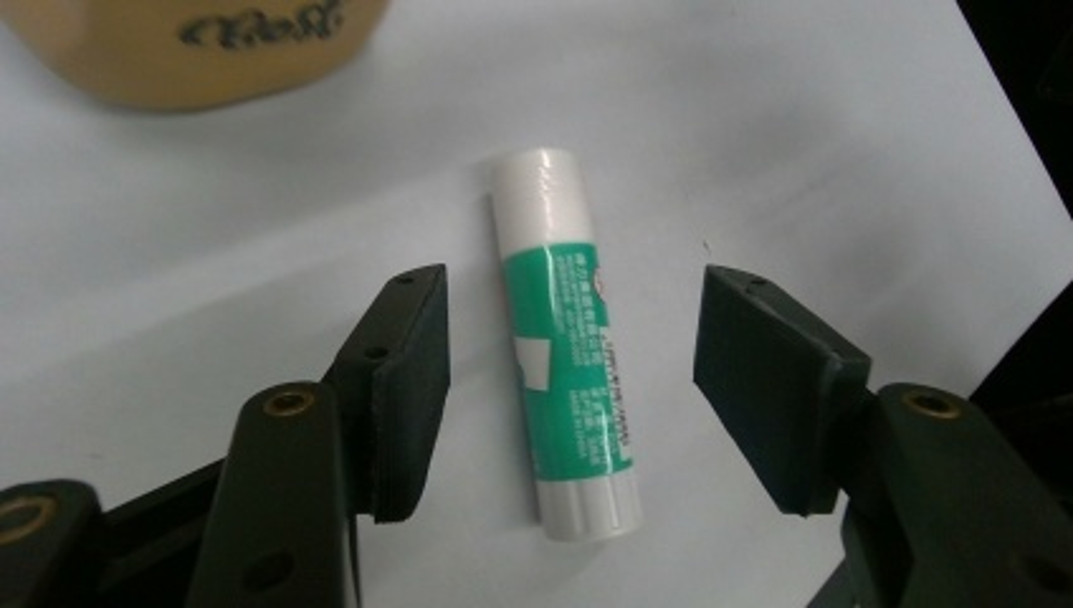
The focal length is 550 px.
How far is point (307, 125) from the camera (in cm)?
14.0
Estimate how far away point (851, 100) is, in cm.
25.6
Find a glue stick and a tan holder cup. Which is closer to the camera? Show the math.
Glue stick: at (570, 396), depth ≈ 13.3 cm
Tan holder cup: at (158, 54), depth ≈ 10.3 cm
Comparison: 10.3 < 13.3
Closer: tan holder cup
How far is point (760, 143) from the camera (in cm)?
22.0
